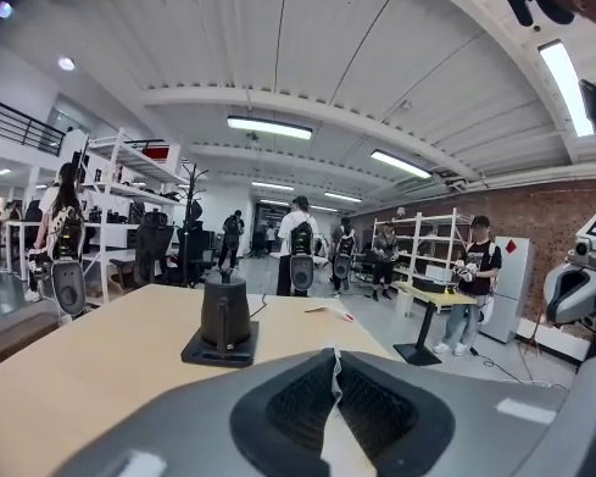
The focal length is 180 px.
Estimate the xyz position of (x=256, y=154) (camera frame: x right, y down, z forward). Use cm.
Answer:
(-94.1, -185.3, 399.4)

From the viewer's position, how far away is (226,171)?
5.349 m

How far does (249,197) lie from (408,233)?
4.846 metres

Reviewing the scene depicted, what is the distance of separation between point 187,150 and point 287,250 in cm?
357.7

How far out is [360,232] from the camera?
17.544ft

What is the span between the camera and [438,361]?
123.4cm

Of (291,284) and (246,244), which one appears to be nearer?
(291,284)

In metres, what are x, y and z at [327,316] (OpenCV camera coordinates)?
(0.113, 0.319, 0.699)

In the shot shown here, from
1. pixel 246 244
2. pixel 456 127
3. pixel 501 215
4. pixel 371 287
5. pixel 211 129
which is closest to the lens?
pixel 456 127

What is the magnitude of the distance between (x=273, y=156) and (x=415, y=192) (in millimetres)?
3422

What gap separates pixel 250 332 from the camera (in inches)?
18.54

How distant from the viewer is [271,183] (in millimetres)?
5161

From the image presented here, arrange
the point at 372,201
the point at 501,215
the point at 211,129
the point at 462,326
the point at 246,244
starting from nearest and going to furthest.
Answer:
the point at 462,326, the point at 501,215, the point at 211,129, the point at 372,201, the point at 246,244

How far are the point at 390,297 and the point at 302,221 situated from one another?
272.2 cm

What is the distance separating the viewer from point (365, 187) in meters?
4.903

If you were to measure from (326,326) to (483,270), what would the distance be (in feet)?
5.923

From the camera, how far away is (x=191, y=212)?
6.339 feet

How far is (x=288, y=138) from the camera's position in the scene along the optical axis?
10.981 ft

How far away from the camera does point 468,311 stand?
134.1 centimetres

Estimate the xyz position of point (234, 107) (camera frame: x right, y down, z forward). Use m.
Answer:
(-1.001, -1.959, 2.522)

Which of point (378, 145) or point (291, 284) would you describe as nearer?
point (291, 284)

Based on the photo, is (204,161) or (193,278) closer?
(193,278)

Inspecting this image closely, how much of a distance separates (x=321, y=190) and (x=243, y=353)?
5.134 meters
